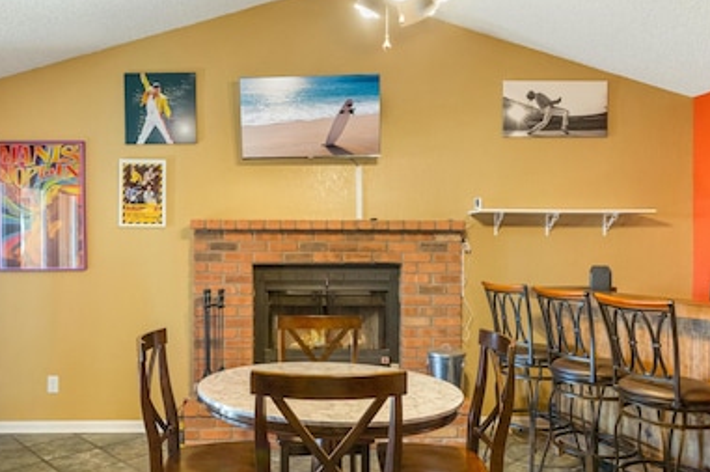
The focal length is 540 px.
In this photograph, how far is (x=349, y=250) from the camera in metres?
3.84

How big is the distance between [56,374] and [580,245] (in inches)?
155

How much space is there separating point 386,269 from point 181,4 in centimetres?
230

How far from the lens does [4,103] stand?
12.1ft

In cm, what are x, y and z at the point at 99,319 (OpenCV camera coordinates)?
(-185, 60, 377)

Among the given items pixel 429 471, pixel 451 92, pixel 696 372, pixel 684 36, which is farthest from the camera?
pixel 451 92

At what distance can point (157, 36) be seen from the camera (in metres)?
3.83

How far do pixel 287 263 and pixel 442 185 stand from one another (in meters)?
1.28

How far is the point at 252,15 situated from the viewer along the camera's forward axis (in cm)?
390

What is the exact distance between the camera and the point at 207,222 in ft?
12.2

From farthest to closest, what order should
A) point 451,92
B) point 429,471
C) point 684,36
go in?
point 451,92 > point 684,36 > point 429,471

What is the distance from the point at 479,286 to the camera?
158 inches

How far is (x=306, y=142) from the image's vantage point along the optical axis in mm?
3837

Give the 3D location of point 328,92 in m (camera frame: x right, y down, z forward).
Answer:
(-0.20, -1.03, 3.84)

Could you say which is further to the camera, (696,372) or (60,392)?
(60,392)

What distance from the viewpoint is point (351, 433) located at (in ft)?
5.39

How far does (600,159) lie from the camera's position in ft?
13.5

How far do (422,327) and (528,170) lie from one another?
140 centimetres

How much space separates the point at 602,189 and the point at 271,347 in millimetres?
2697

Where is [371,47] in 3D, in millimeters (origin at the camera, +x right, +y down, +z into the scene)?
(112, -1392, 3975)

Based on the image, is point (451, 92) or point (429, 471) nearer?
point (429, 471)

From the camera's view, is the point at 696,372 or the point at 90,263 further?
the point at 90,263

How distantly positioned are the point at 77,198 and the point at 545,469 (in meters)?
3.55
